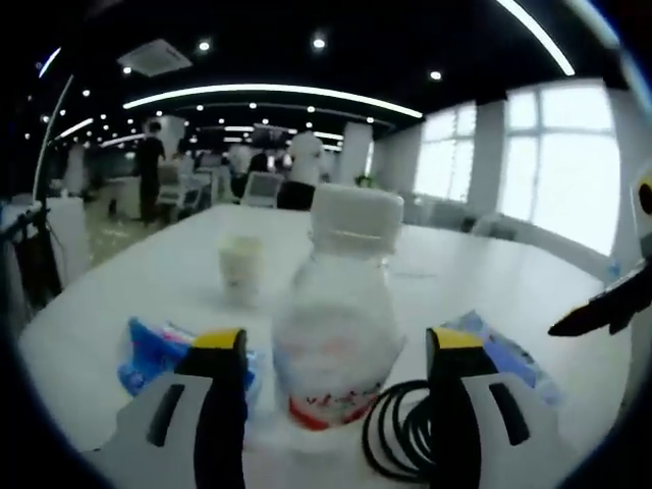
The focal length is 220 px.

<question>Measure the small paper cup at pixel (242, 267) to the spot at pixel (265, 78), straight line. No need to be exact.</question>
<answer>Roughly 4.5 m.</answer>
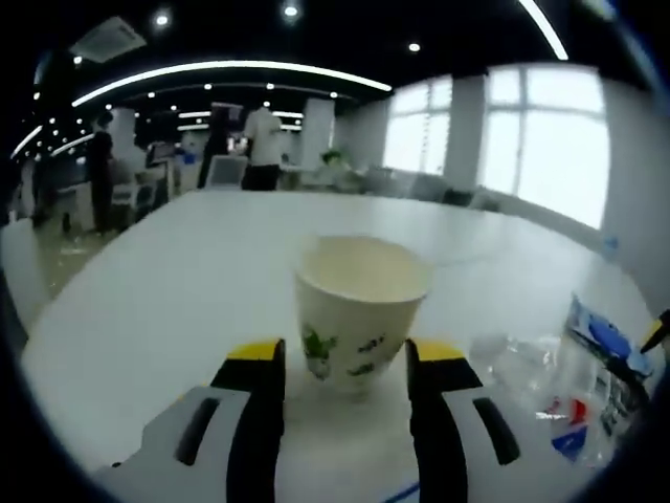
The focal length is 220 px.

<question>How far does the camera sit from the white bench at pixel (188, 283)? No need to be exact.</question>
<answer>Maybe 0.2 m.</answer>
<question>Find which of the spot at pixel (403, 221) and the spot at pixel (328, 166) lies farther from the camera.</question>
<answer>The spot at pixel (328, 166), it's more distant.</answer>
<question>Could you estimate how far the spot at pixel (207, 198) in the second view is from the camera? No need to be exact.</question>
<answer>It's about 0.6 m away.</answer>
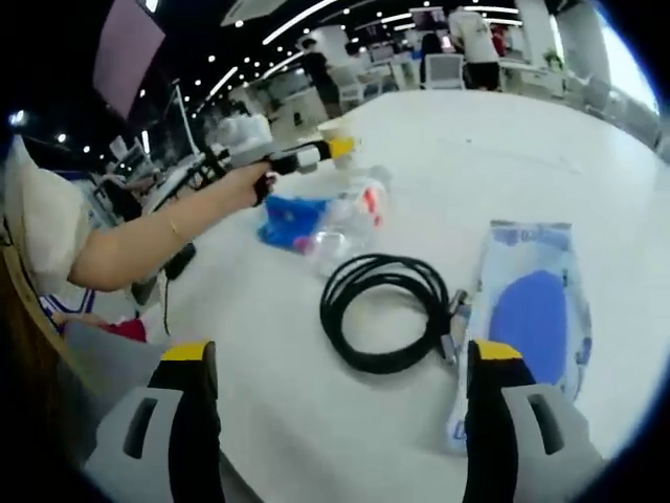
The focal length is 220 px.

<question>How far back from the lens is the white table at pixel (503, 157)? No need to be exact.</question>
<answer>About 0.3 m.</answer>
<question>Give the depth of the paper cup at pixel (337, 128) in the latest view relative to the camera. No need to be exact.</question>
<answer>That's 0.3 m.</answer>
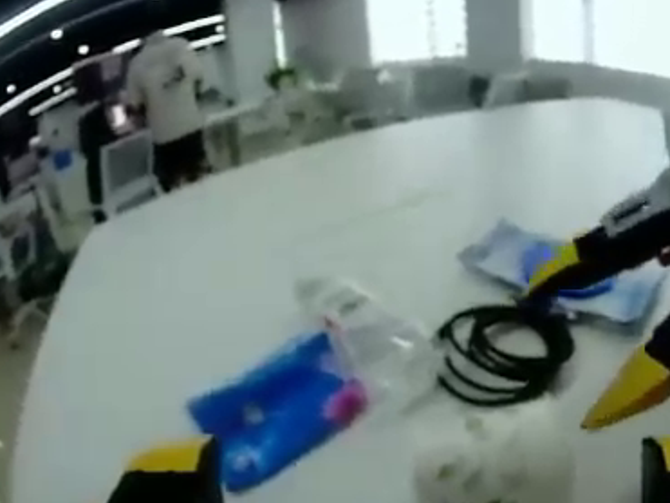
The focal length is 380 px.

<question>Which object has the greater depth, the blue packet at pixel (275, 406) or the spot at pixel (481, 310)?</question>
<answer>Probably the spot at pixel (481, 310).</answer>
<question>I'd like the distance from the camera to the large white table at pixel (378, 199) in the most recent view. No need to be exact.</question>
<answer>Approximately 0.6 m.</answer>
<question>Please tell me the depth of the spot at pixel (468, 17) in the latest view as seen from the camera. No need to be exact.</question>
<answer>2.8 m from the camera.</answer>
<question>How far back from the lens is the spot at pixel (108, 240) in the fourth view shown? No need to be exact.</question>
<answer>The depth is 0.8 m.</answer>
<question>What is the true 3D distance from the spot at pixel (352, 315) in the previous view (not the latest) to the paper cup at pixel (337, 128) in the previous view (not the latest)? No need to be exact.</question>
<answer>Approximately 0.3 m.</answer>
